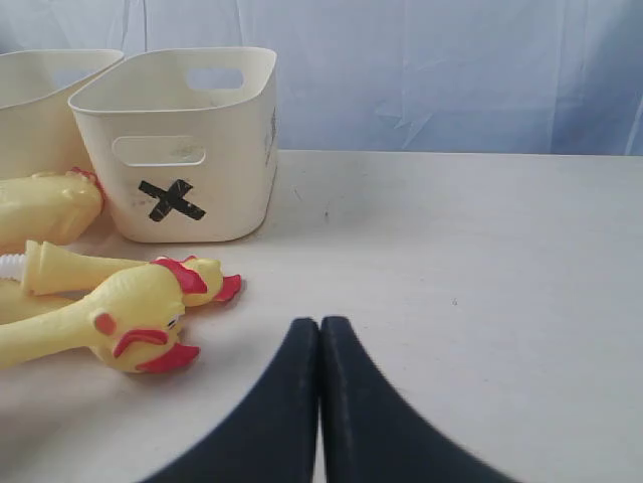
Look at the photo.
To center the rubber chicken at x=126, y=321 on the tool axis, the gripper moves 126 millimetres left and 102 millimetres down.
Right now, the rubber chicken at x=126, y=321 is 245 millimetres from the gripper tips.
